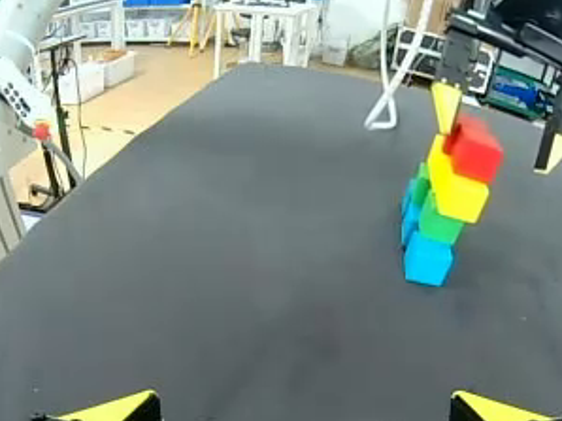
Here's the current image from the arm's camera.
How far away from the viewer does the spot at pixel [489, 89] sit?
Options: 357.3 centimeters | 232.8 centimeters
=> 357.3 centimeters
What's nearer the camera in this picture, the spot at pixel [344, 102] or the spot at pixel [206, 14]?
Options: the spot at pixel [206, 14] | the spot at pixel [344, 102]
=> the spot at pixel [344, 102]
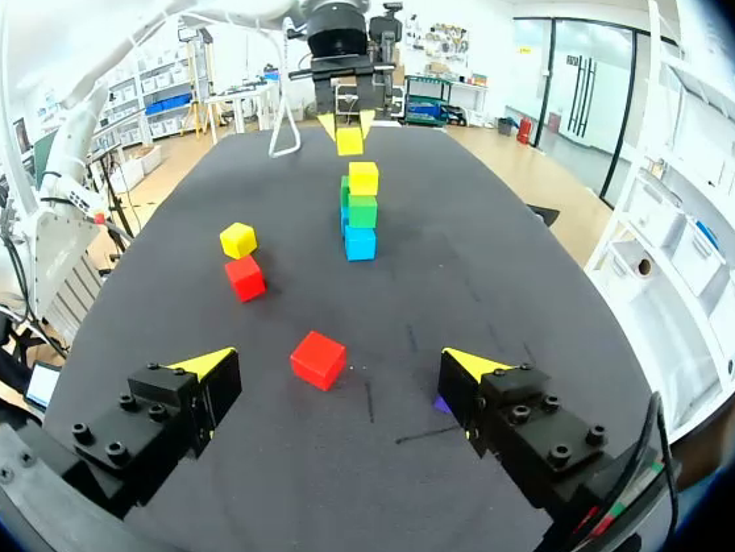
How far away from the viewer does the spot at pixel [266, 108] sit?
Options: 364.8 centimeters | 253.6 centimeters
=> 253.6 centimeters
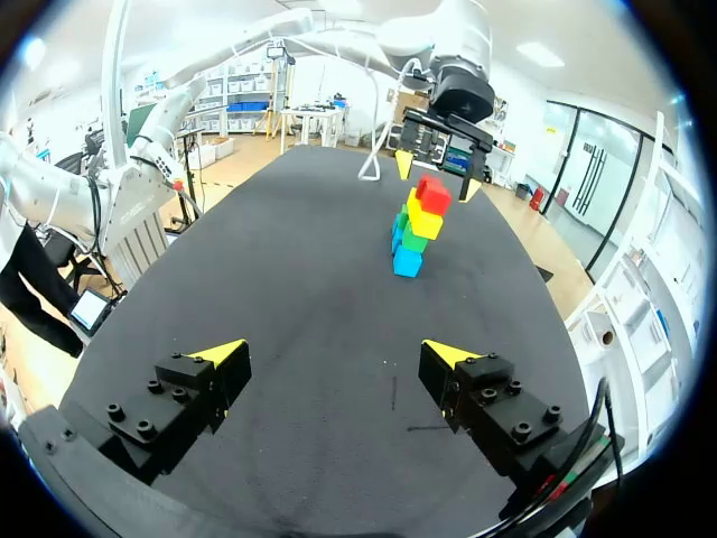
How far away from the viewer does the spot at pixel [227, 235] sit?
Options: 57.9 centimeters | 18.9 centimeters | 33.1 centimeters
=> 33.1 centimeters
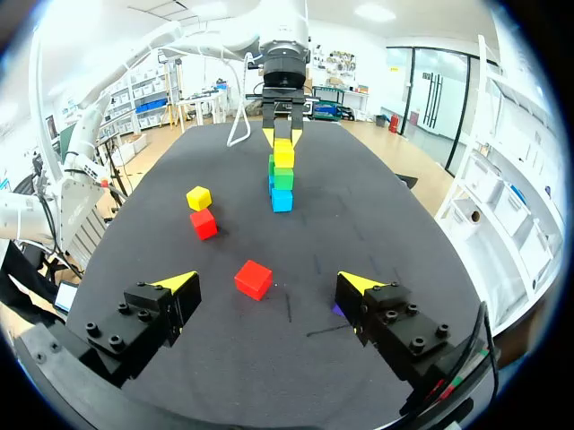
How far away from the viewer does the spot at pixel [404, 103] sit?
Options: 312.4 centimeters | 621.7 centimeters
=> 312.4 centimeters
